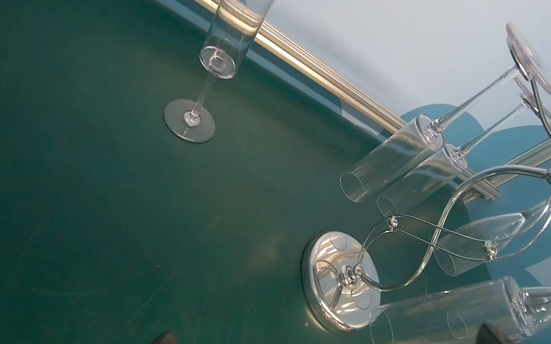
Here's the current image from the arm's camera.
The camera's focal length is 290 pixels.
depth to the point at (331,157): 569 mm
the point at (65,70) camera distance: 377 mm
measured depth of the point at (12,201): 294 mm
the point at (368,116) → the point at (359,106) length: 34 mm
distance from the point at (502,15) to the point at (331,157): 404 mm
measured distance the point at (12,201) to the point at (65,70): 154 mm
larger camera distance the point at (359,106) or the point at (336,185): The point at (359,106)
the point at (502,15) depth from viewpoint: 484 mm
